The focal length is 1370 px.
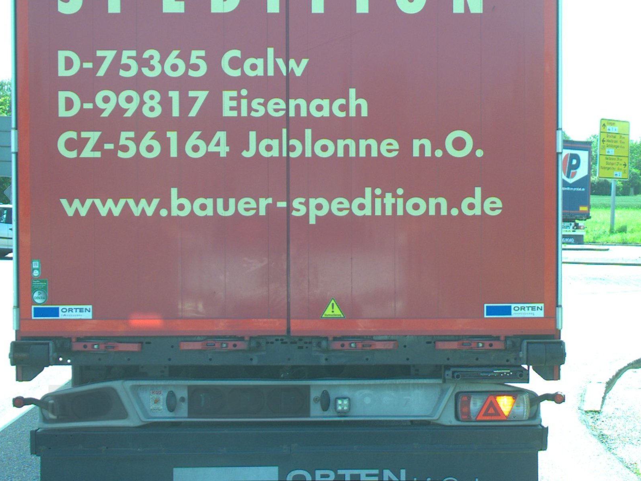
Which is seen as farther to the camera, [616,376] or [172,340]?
[616,376]

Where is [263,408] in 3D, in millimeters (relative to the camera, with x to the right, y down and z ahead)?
(-269, 793, 6526)

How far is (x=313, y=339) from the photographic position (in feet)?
20.7

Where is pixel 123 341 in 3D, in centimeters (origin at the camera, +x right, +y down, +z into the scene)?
(-90, 46, 633)

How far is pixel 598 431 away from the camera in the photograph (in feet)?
32.1

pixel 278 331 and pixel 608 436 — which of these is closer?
pixel 278 331

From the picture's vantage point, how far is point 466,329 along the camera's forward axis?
249 inches

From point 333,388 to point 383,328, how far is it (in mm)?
2224

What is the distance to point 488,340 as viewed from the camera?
250 inches

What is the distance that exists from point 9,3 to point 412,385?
3559mm

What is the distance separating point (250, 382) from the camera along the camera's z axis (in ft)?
27.8

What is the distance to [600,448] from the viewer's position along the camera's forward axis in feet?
29.5

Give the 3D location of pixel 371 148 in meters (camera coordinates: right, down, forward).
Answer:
(0.24, -0.42, 6.32)

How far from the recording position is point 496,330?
632 cm

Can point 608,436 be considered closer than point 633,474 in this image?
No

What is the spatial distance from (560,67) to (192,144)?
172 cm

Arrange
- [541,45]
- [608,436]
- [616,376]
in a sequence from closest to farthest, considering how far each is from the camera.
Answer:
[541,45] → [608,436] → [616,376]

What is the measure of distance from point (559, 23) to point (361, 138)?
105 centimetres

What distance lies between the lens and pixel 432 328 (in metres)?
6.29

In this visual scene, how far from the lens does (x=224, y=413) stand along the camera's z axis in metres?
6.52

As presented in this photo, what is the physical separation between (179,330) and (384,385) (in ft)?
8.18

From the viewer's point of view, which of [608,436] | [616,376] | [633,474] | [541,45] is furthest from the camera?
[616,376]

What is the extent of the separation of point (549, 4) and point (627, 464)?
360cm
